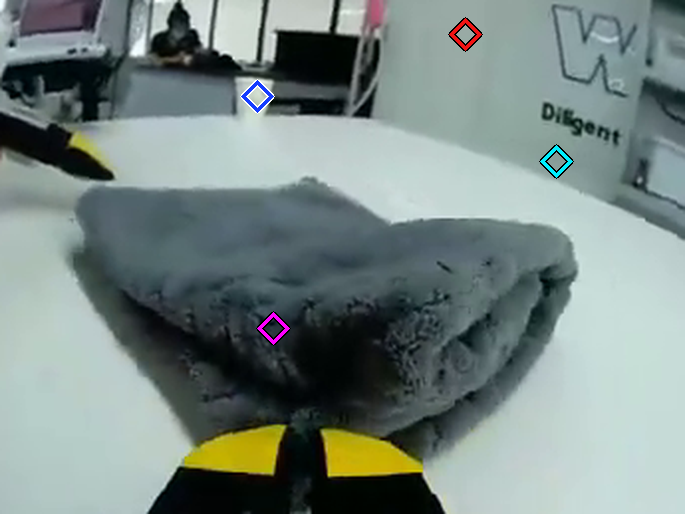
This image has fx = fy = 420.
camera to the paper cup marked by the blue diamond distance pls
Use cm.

About 75cm.

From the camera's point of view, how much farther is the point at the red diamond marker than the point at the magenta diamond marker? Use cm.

About 219cm.

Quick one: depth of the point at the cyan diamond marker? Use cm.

About 229cm.

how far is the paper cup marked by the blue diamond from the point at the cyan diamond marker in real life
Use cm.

About 215cm.

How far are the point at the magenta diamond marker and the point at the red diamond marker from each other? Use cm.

About 274cm.

